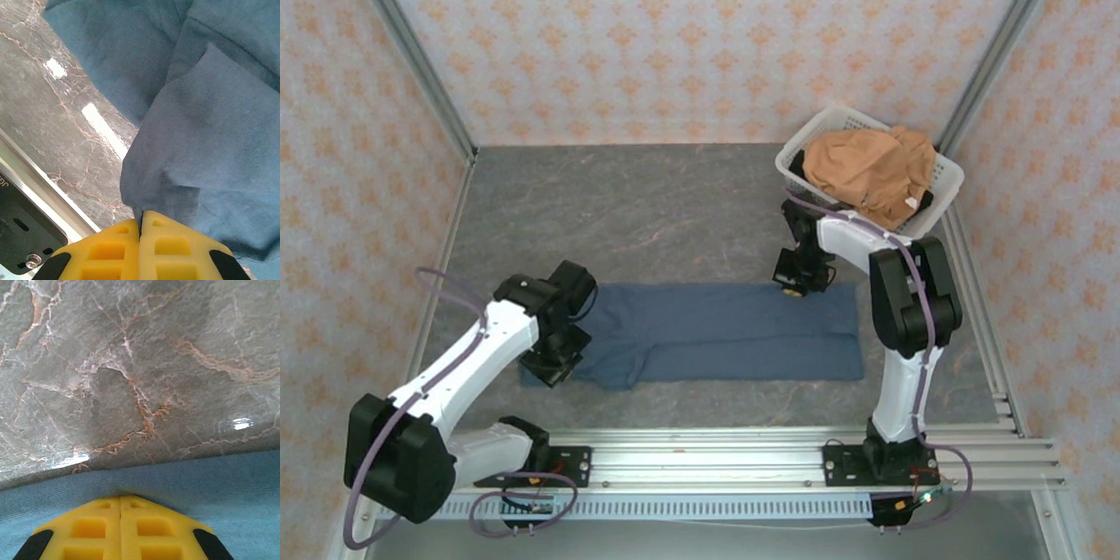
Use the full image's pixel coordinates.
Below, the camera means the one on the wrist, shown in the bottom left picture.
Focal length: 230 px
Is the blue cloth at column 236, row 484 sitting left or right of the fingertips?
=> right
